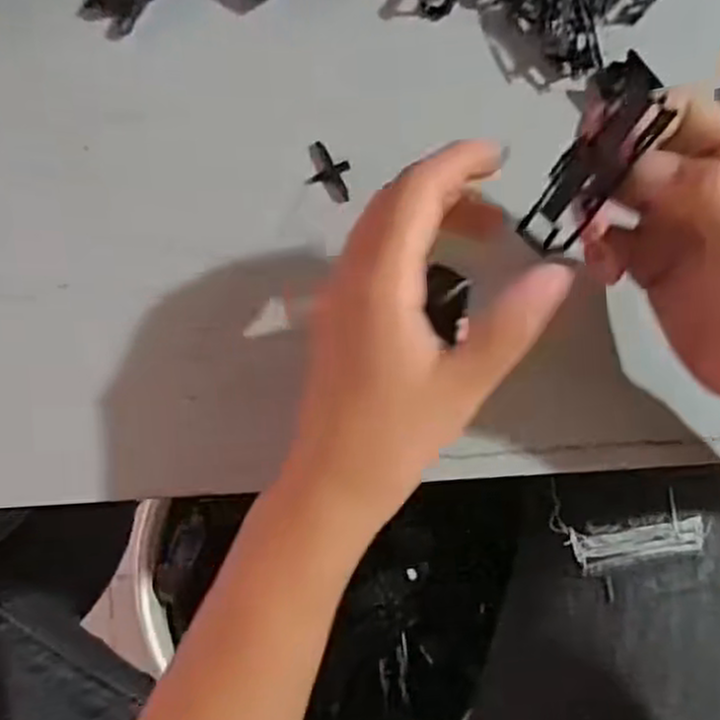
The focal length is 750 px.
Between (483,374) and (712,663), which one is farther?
(712,663)

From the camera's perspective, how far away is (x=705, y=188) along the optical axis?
236 millimetres

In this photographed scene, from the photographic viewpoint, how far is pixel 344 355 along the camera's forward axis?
24.8 cm

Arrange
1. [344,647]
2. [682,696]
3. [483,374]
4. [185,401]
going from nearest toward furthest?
[483,374]
[185,401]
[682,696]
[344,647]

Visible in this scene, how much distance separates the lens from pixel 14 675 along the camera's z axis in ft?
1.451

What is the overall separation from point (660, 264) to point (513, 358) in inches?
3.70

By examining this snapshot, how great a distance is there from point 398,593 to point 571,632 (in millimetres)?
137

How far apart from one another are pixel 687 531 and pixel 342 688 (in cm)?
25.9

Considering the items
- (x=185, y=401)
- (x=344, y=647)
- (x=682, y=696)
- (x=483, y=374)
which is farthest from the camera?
(x=344, y=647)

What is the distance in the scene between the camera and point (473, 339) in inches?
10.01

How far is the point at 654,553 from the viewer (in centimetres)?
42.4

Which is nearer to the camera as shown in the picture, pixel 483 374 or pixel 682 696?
pixel 483 374

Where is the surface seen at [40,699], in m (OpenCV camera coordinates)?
(-0.186, 0.203, 0.448)

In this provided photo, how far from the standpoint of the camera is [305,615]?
25.4cm

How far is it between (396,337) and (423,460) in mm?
43

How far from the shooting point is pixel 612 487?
44.8cm

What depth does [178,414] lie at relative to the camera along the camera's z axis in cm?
34.5

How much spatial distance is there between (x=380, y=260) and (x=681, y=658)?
32.7cm

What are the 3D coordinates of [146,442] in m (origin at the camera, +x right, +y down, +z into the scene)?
(-0.092, 0.038, 0.340)

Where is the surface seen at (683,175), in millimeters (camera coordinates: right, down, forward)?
(106, -59, 241)

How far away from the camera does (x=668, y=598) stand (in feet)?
1.378

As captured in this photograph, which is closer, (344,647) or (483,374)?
(483,374)

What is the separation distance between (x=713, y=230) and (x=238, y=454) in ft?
0.735
